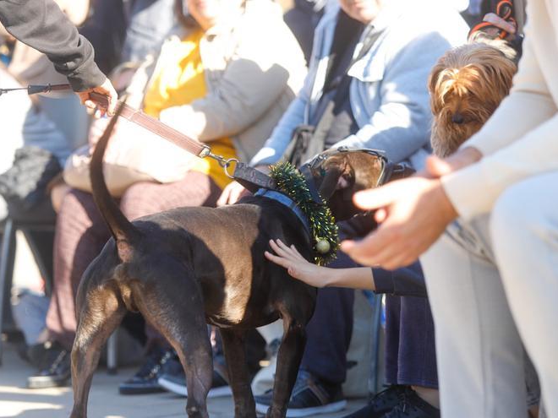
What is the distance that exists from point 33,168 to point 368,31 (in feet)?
7.60

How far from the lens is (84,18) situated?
254 inches

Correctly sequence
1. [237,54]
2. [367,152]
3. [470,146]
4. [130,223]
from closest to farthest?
[470,146]
[130,223]
[367,152]
[237,54]

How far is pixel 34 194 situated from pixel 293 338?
2.78 m

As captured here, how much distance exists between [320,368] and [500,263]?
2390mm

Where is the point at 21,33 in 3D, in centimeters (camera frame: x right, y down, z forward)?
(-88, -60, 331)

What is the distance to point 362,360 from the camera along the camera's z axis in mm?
4560

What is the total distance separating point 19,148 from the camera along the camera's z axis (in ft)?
19.0

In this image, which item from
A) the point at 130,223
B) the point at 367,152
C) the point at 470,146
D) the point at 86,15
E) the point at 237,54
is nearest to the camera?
the point at 470,146

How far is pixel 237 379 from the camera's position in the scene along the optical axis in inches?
142

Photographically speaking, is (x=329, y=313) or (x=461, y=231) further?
(x=329, y=313)

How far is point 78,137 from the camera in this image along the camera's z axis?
6.10 metres

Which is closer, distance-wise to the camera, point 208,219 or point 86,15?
point 208,219

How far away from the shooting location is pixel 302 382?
4.18 metres

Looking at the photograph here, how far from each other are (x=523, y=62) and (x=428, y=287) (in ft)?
1.95

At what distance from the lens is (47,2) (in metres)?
3.38

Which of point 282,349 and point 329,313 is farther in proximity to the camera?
point 329,313

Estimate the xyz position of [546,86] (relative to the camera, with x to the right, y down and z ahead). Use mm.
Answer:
(631, -289, 2278)

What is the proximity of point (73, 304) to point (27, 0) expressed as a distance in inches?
86.9

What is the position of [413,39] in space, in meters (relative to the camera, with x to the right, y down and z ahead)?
(0.59, -0.75, 4.25)

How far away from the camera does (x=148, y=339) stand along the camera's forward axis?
16.7 ft

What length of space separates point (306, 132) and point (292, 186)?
0.86 metres

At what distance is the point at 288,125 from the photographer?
4.69m
